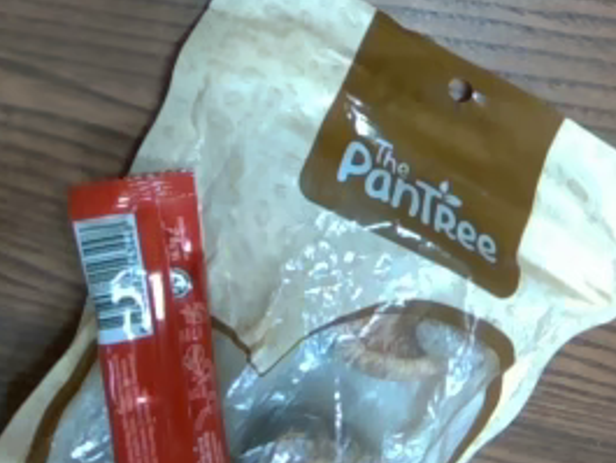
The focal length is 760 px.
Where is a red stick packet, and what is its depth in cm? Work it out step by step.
Position in the image: (135, 215)
Opposite edges: (102, 372), (213, 358)
Size in the image = √((213 − 102)² + (372 − 358)²) = 112 px
Physical size ≈ 2.8 cm
Distance = focal length × physical size ÷ size in the image = 760 × 2.8 ÷ 112 = 19.0 cm
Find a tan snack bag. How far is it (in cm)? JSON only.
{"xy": [431, 219], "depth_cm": 20.7}
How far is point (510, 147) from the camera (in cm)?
22.8
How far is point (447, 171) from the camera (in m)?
0.215
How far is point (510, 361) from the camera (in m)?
0.218
